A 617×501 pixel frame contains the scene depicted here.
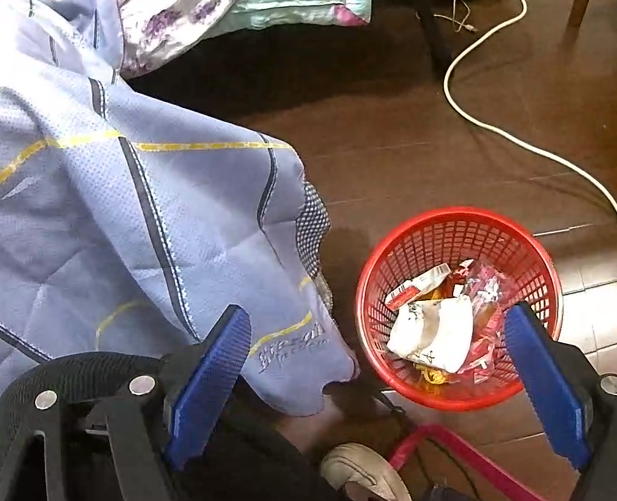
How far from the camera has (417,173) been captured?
1.915 ft

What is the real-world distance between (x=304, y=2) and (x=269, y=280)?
16.28 inches

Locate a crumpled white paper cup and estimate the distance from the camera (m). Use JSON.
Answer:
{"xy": [435, 328], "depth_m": 0.377}

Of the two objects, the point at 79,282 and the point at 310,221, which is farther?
the point at 310,221

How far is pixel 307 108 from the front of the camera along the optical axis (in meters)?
0.691

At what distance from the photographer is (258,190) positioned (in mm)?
312

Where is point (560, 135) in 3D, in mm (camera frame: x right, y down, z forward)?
(440, -198, 528)

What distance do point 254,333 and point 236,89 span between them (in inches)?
26.24

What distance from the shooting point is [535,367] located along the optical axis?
8.1 centimetres

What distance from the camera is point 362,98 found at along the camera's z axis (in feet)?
2.181

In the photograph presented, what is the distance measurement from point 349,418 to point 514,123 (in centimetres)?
56.0

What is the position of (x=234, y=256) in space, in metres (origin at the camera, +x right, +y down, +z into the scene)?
(-0.047, 0.004, 0.234)

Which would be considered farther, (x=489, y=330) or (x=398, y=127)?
(x=398, y=127)

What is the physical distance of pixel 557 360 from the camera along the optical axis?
7.3 centimetres

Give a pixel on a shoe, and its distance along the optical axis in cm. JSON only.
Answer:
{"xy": [372, 477], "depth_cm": 38.8}

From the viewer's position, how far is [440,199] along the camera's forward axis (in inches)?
22.01

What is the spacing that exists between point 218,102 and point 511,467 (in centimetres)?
86.9

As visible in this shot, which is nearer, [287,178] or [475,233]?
[287,178]

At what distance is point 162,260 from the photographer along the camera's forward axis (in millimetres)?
196

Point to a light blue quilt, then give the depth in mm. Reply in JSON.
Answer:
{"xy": [74, 210], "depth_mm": 180}

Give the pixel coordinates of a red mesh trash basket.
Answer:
(378, 270)
